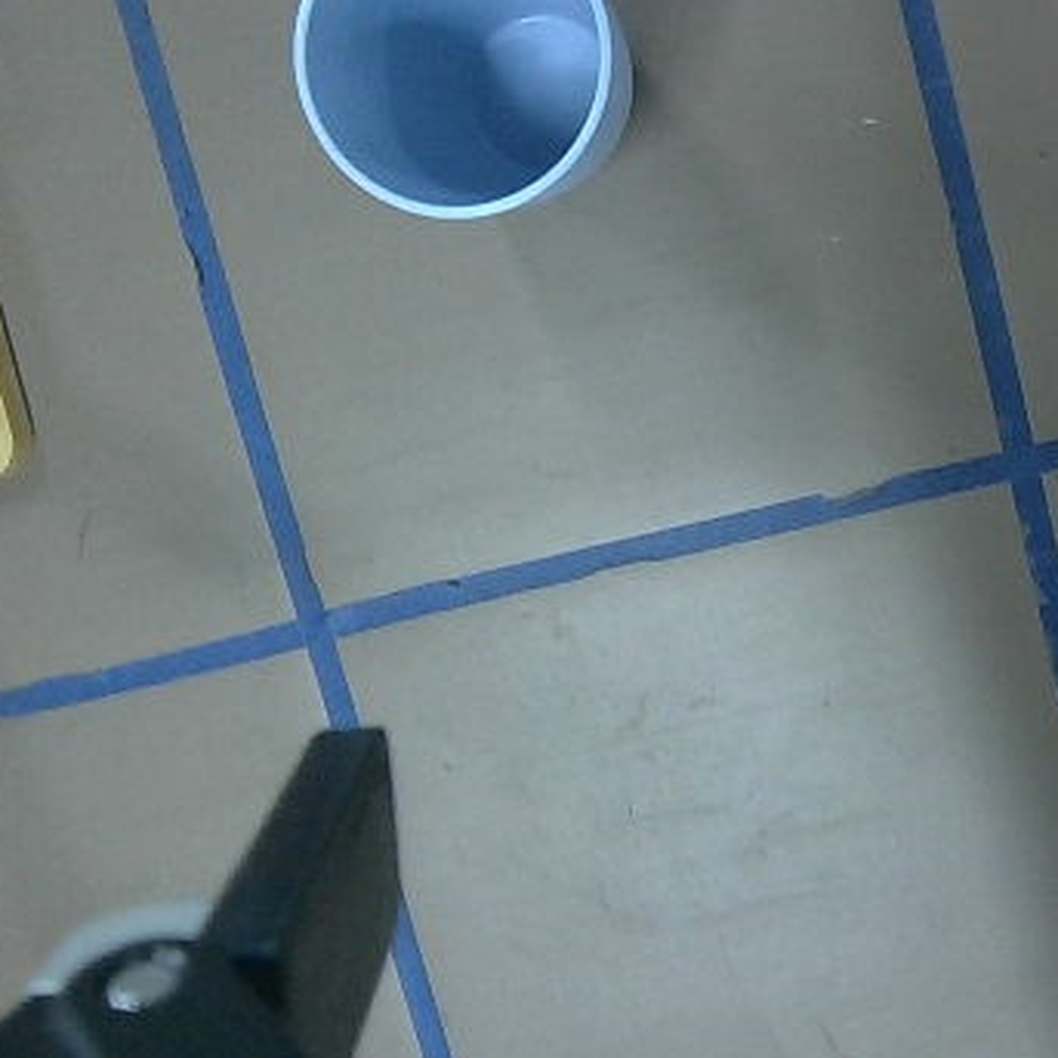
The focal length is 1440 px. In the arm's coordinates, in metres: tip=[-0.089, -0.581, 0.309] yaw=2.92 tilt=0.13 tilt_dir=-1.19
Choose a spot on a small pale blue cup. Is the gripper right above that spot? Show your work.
Small pale blue cup: pixel (464, 63)
Spot straight below the gripper: (851, 437)
Error right in the picture ≈ -0.117 m
Error up in the picture ≈ 0.116 m
Picture right, in the arm's axes = (cos(yaw), sin(yaw)) = (cos(2.92), sin(2.92)) = (-0.976, 0.220)
Picture up, in the arm's axes = (-sin(yaw), cos(yaw)) = (-0.220, -0.976)
Move = error right × picture right + error up × picture up = -0.117 × (-0.976, 0.220) + 0.116 × (-0.220, -0.976) = (0.089, -0.139) m
Target = tip + move = (-0.089, -0.581) + (0.089, -0.139) = (0.000, -0.720) m
Length of the move = √(0.089² + (-0.139)²) = 0.165 m
Lined up (within 0.02 m)? 0.165 ≥ 0.02, so no
